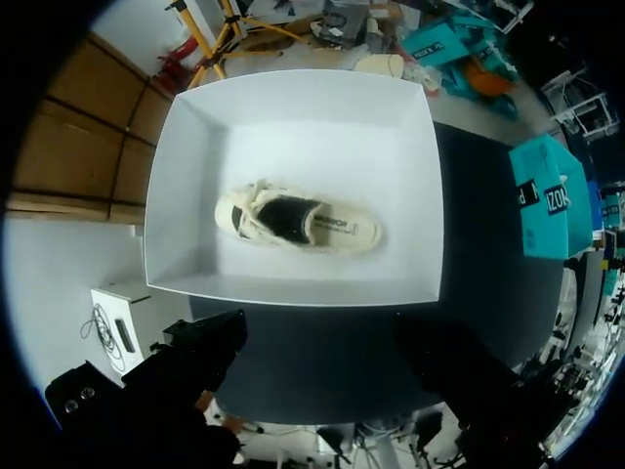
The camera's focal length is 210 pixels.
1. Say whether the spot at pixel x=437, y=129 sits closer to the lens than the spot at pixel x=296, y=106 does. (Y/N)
N
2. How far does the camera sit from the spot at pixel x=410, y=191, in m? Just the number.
0.287
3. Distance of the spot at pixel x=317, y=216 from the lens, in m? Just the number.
0.322
